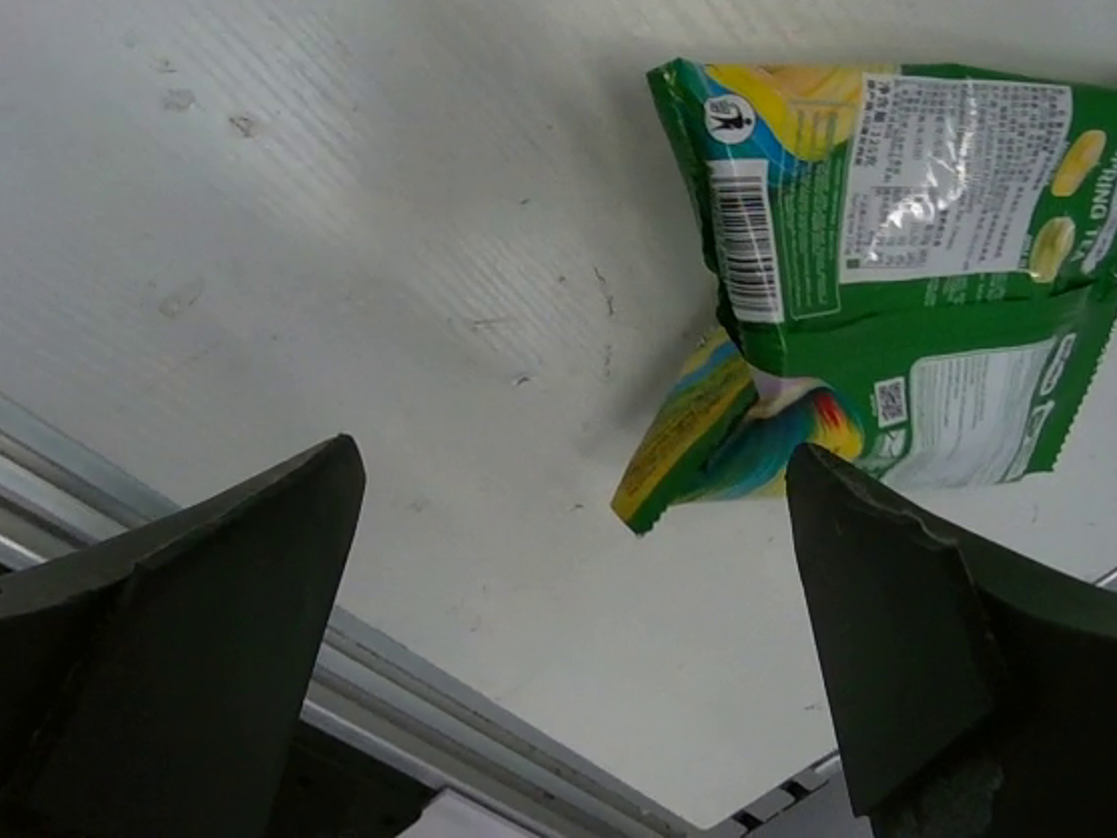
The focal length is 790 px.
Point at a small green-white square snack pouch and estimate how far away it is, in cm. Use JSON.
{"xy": [929, 235], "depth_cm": 19.6}
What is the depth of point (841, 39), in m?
0.20
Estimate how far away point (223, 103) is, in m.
0.19
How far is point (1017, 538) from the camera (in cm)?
29.1
